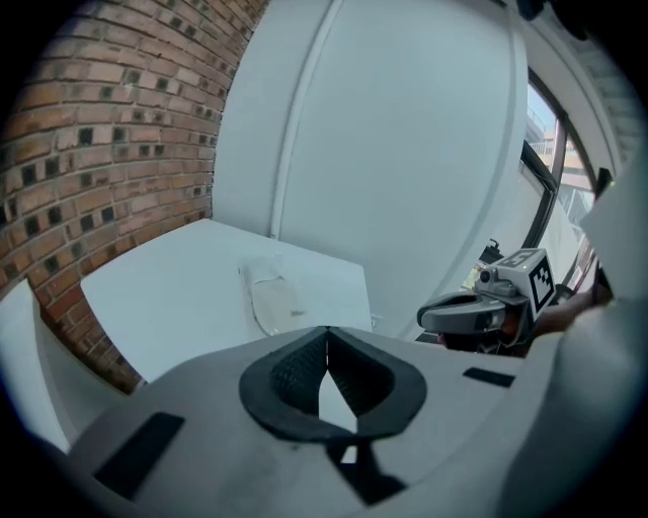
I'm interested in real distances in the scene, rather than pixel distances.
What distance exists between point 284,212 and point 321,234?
7.88 inches

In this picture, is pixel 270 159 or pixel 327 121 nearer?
pixel 327 121

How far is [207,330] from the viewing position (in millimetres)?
241

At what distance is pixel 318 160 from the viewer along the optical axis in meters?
0.562

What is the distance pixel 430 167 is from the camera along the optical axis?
1.613 feet

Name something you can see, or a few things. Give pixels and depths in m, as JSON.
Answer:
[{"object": "bag", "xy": [270, 296], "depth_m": 0.370}]

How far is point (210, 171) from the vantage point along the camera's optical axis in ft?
2.012

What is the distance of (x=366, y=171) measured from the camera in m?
0.551

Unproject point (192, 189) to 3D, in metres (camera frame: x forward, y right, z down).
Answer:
(0.559, -0.629, -0.318)

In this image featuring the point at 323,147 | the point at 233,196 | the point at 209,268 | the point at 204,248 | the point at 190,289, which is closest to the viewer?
the point at 190,289

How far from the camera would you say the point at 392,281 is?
73.3 centimetres

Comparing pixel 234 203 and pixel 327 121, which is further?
pixel 234 203

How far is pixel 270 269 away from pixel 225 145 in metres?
0.677

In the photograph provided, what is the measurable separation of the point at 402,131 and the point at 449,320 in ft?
2.185

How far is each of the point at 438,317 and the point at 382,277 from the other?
620mm

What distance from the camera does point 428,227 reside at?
593mm

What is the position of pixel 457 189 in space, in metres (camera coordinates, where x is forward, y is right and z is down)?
(0.500, 0.563, -0.285)

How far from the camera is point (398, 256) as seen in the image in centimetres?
67.4
